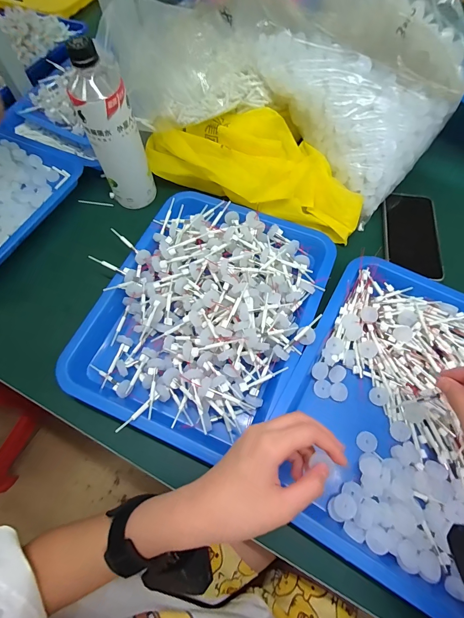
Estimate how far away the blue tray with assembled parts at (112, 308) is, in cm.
40.4
